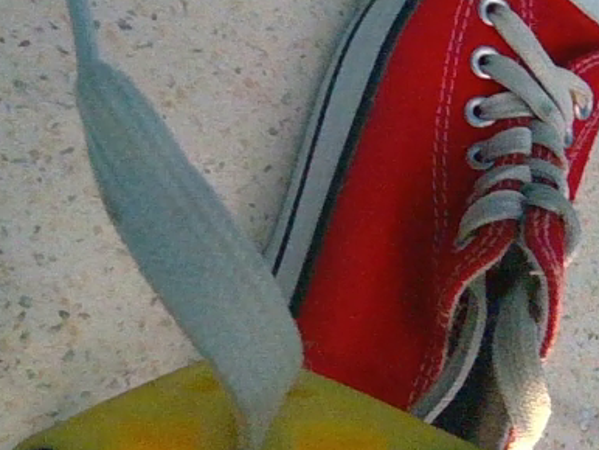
[request] So how far is pixel (24,5) from pixel (446,210)?
Options: 123mm | 83mm | 270mm | 182mm
[reply] 123mm
[request] So how far is pixel (117,258) from pixel (17,61)?
Options: 56mm | 12mm | 26mm
[reply] 56mm
[request] So how far is pixel (11,179) from pixel (258,180)?
Options: 101mm | 32mm | 47mm | 69mm
[reply] 69mm
[request] Need depth of pixel (446,210) from the camera.
Options: 108mm | 169mm | 264mm | 412mm
[reply] 169mm
[request] Distance from camera to pixel (258,180): does it exceed 88mm?
Options: No | Yes
[reply] Yes
